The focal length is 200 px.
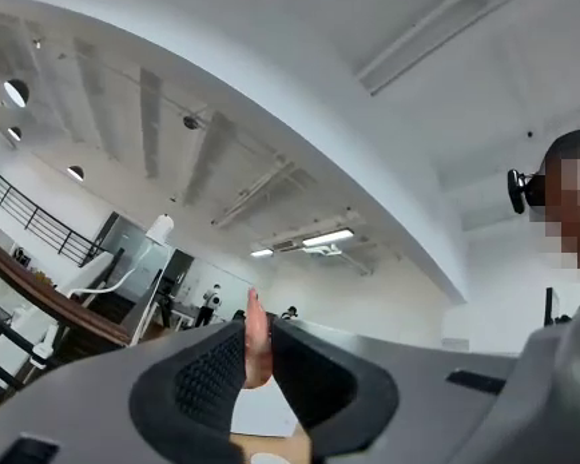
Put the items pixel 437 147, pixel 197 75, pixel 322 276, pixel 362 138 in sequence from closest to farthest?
1. pixel 197 75
2. pixel 362 138
3. pixel 437 147
4. pixel 322 276

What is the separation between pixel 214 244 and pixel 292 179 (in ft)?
13.579

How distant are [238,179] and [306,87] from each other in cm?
307.3

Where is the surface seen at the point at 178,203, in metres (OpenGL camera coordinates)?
(-3.589, 0.893, -5.828)

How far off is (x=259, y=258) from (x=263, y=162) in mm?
4320

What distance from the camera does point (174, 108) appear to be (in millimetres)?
2843

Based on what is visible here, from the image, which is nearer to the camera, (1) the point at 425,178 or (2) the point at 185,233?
(1) the point at 425,178

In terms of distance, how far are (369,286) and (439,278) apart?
2.230 m

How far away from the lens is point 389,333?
3350 millimetres

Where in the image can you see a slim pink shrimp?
(254, 345)

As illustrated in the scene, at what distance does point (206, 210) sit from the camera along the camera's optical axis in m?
5.900

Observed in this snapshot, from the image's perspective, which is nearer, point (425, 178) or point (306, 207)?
point (425, 178)

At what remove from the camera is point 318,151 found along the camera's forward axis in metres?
1.089

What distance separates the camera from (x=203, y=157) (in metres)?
3.713

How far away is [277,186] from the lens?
3.748 meters

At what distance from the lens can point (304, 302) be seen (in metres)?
5.373

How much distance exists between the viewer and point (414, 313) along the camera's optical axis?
10.491 ft

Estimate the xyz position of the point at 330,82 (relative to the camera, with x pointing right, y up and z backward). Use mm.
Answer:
(381, 1231, -1443)
